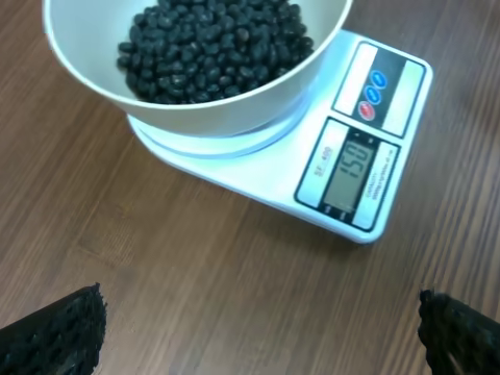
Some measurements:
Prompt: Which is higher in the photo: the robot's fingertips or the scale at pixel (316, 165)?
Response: The scale at pixel (316, 165).

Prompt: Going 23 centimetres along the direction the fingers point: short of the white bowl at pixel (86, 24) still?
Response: No.

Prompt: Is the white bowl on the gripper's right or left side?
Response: Left.

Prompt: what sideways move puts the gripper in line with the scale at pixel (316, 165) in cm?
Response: Right: 3.2 centimetres.

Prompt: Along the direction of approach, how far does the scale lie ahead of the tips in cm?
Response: 14.3 centimetres.

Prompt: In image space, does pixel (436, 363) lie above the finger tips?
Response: No.

